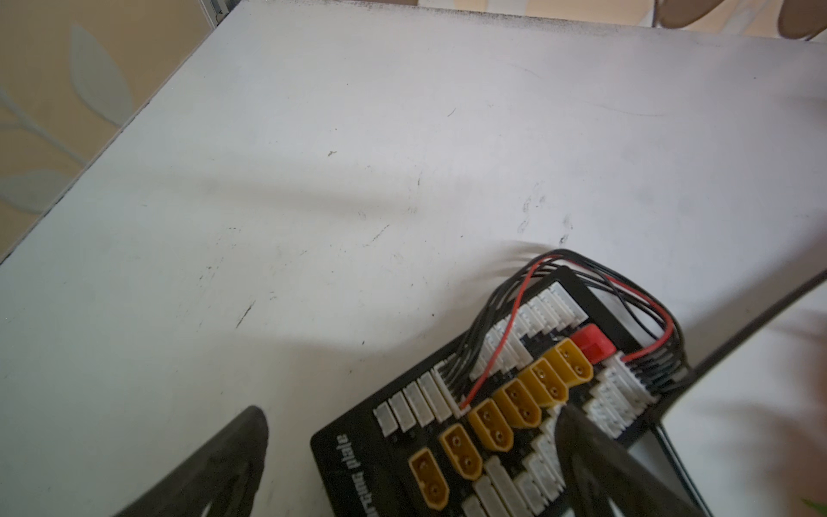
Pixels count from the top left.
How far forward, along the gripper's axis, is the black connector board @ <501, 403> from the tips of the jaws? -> 0.016 m
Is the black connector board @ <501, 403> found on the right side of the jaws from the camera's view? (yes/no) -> yes
